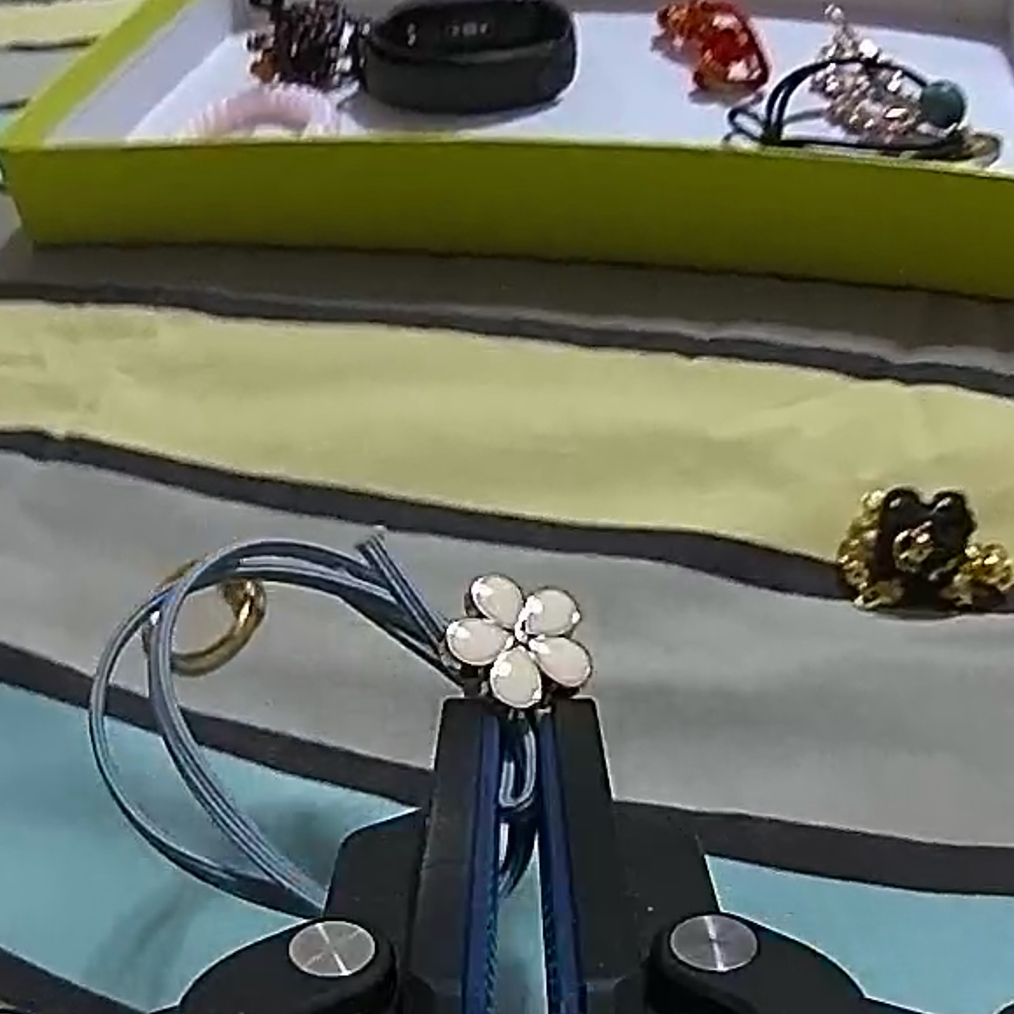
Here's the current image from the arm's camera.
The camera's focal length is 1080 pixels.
Q: Range to the tray? No need to be exact.
A: Somewhere near 0.22 m.
Q: Give the depth of the white flower relative to the camera. No need to be exact.
A: Roughly 0.12 m from the viewpoint.
Q: Tell me the distance between the tray at (634, 176) and the white flower at (517, 643). No need to be exact.
A: It's about 0.13 m.
